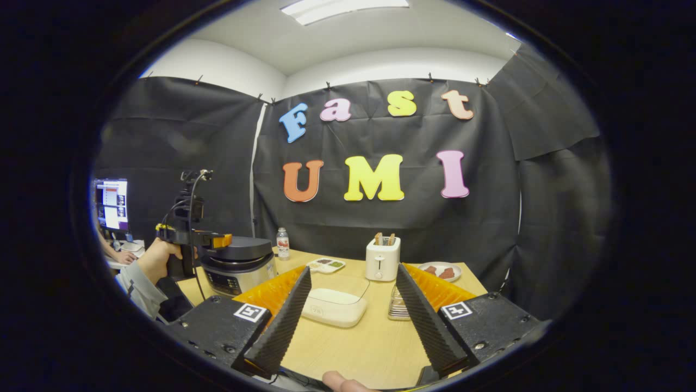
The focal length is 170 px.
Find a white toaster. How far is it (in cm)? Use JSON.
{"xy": [380, 253], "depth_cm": 60.1}
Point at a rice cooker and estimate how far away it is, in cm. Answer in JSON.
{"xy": [237, 264], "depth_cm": 37.0}
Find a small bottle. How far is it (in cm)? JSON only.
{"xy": [281, 237], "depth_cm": 79.9}
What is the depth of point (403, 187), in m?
0.936
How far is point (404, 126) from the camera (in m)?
0.986
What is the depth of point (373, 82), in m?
1.067
